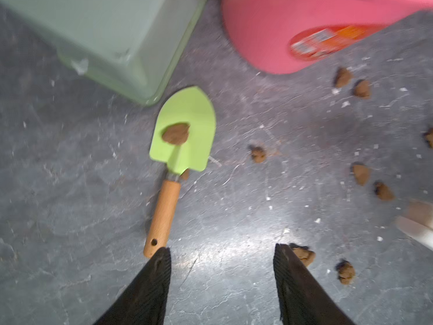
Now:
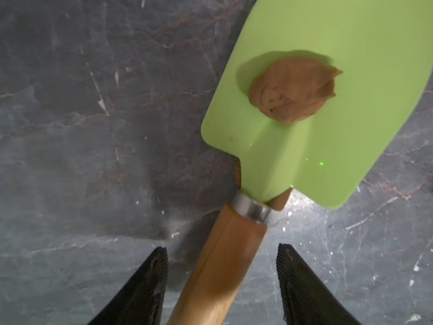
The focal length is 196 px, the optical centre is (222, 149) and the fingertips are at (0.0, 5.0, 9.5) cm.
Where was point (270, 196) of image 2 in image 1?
[180, 172]
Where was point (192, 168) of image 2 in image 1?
[150, 171]
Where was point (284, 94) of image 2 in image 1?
[174, 135]
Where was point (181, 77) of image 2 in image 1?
[140, 139]
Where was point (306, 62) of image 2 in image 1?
[179, 125]
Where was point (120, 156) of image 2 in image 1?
[121, 172]
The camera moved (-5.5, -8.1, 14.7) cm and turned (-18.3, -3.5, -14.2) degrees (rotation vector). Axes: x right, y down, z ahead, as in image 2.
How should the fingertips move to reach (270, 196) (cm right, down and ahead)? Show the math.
Same point in image 1: (180, 172)
Lens distortion: small
Corrected for the turn = (180, 172) rotated by (18.3, 3.5, 14.2) degrees = (195, 100)
Shift in y = 100 - 196 = -96 px
Pixels from centre = 100 - 149 = -49 px
Depth = (focal length · move down - pixels from centre · move ahead) / shift = (196 · (-8.1) - (-49) · 14.7) / (-96) = (-1587.6 - (-720.3)) / (-96) = -867.3 / (-96) = 9.0 cm
Right of the camera = (x - centre x) · depth / focal length = (270 - 222) · 9.0 / 196 = 2.2 cm
Down from the camera = (y - centre y) · depth / focal length = (196 - 149) · 9.0 / 196 = 2.2 cm
Offset = (right, down, depth) - fingertips = (2.2, 2.2, 9.0) - (0.0, 5.0, 9.5) = (2.2, -2.8, -0.5) cm
If I closed now, would that point be between the fingertips? no
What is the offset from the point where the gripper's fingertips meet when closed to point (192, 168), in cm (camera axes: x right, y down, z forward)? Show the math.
Same point in image 1: (150, 171)
Lens distortion: small
Corrected for the turn = (150, 171) rotated by (18.3, 3.5, 14.2) degrees = (166, 91)
Shift in y = 91 - 168 = -77 px
Pixels from centre = 91 - 149 = -58 px
Depth = (focal length · move down - pixels from centre · move ahead) / shift = (196 · (-8.1) - (-58) · 14.7) / (-77) = (-1587.6 - (-852.6)) / (-77) = -735 / (-77) = 9.5 cm
Right of the camera = (x - centre x) · depth / focal length = (192 - 222) · 9.5 / 196 = -1.5 cm
Down from the camera = (y - centre y) · depth / focal length = (168 - 149) · 9.5 / 196 = 0.9 cm
Offset = (right, down, depth) - fingertips = (-1.5, 0.9, 9.5) - (0.0, 5.0, 9.5) = (-1.5, -4.1, 0.0) cm
If I closed now, would that point be between the fingertips? no
